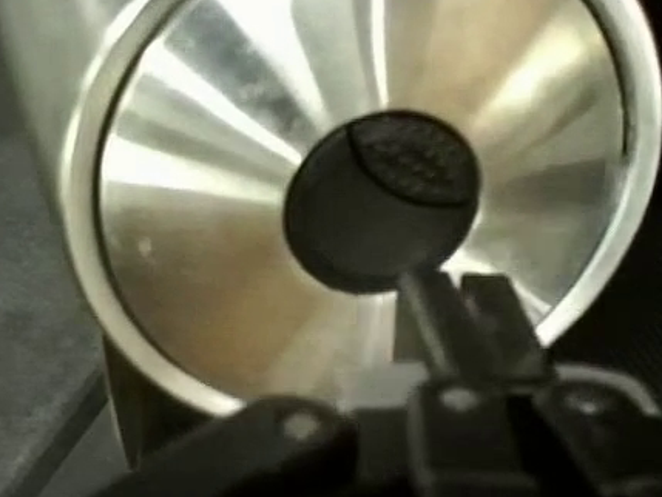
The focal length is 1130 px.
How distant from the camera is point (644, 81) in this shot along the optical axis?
218mm

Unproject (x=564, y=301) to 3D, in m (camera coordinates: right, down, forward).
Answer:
(0.048, 0.011, 0.239)

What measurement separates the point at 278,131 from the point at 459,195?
3.8 cm

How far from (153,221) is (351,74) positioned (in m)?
0.045

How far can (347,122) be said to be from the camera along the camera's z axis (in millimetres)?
200

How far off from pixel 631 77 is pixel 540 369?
0.096 m

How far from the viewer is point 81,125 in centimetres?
19.5

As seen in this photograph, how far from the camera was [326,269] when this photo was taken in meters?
0.213

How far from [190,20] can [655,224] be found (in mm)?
136

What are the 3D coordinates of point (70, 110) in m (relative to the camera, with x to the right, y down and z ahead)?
(-0.046, -0.024, 0.195)

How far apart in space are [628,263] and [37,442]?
31.1 cm

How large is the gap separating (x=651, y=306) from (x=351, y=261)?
0.276ft

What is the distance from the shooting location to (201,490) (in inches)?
4.23

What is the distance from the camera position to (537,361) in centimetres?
14.1

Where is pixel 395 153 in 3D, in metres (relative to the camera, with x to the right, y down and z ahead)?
(0.012, -0.017, 0.206)

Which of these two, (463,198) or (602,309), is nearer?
(463,198)

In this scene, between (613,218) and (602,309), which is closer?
(613,218)

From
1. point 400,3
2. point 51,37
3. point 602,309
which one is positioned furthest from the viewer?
point 602,309

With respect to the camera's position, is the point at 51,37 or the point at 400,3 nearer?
the point at 400,3

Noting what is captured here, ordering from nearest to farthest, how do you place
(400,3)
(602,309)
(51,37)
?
(400,3) < (51,37) < (602,309)

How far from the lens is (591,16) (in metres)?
0.210

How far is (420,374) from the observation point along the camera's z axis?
147mm

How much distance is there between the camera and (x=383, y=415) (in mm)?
133
